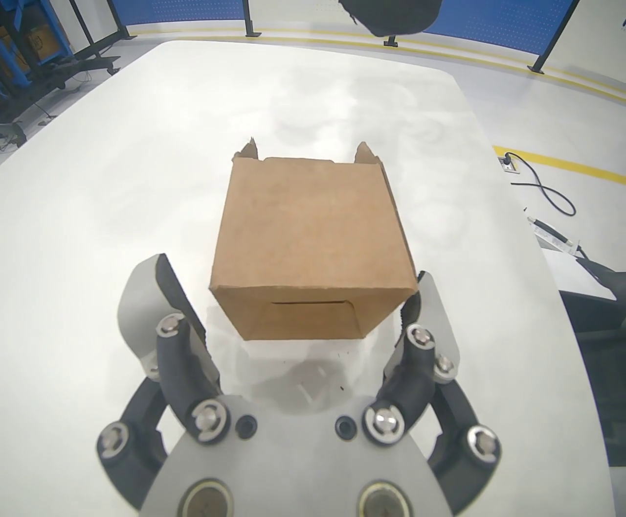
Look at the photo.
The carton seen at 308,221 is at a depth of 10.4 centimeters.
By my estimate, the spot at 528,43 is 190.5 centimeters from the camera.
Of the spot at 188,118 and the spot at 508,49, the lower depth value goes to the spot at 188,118.
Between the spot at 253,103 and the spot at 500,27, the object deeper in the scene is the spot at 500,27.
